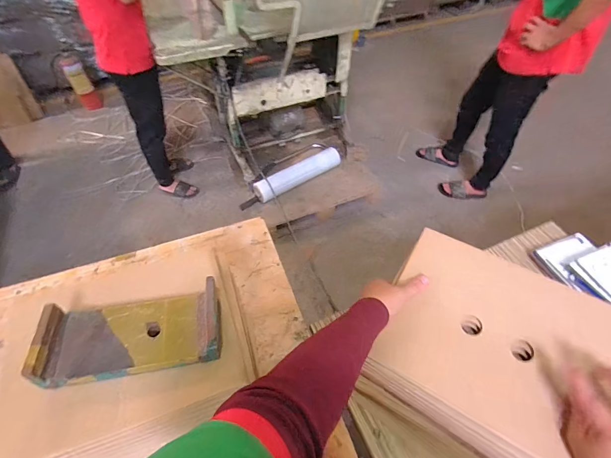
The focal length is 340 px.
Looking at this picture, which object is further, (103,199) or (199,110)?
(199,110)

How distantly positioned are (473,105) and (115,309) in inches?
79.02

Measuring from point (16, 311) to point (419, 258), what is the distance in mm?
868

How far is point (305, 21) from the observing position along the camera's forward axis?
1516mm

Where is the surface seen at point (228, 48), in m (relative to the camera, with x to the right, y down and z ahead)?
(-0.327, -0.768, 1.432)

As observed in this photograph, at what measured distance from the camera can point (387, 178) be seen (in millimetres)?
1952

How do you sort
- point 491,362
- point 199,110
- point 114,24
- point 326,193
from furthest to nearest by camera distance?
point 199,110 → point 326,193 → point 114,24 → point 491,362

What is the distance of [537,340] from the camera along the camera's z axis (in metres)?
0.472

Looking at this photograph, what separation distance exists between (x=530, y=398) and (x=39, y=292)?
974mm

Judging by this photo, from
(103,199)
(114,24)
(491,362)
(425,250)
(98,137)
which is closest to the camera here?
(491,362)

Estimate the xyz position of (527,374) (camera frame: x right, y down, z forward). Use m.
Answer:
(0.301, 0.197, 0.456)

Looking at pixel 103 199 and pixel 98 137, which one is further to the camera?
pixel 98 137

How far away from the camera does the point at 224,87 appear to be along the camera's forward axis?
160.7 cm

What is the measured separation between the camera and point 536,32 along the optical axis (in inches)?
48.43

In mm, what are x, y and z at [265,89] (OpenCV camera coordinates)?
(-205, -706, 1697)

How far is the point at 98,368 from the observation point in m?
0.446

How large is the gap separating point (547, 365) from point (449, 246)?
0.665ft

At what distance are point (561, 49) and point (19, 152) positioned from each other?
3038 millimetres

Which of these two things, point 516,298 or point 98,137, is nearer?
point 516,298

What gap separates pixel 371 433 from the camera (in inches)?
23.16

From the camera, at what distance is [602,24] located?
1160 mm

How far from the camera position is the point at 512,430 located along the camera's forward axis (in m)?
0.441

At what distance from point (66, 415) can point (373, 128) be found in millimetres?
2518
